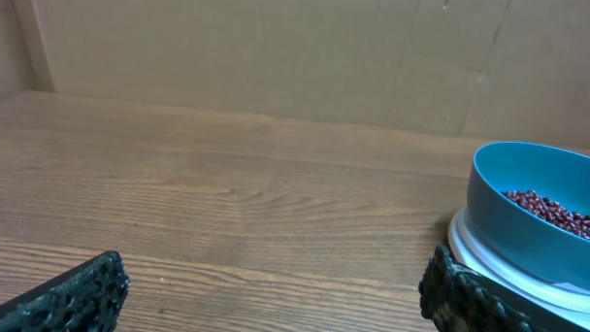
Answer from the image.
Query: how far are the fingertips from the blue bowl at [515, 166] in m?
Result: 0.368
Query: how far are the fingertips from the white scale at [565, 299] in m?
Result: 0.293
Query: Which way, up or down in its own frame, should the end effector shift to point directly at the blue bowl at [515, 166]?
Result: down
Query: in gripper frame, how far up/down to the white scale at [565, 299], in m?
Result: down: 0.143
